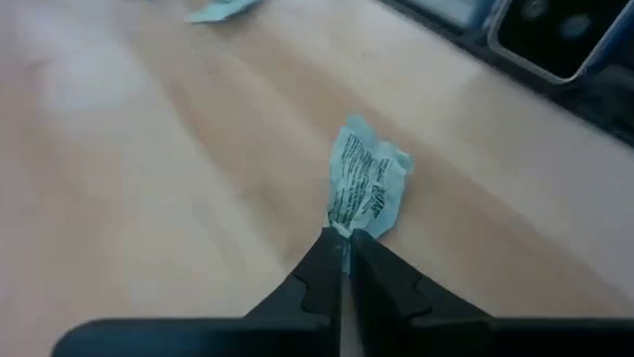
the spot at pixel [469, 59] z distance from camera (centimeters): 17.8
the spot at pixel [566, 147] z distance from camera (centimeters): 14.1
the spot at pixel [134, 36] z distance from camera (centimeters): 19.0
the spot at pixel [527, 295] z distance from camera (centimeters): 10.4
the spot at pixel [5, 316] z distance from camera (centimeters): 9.9
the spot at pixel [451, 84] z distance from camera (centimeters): 16.5
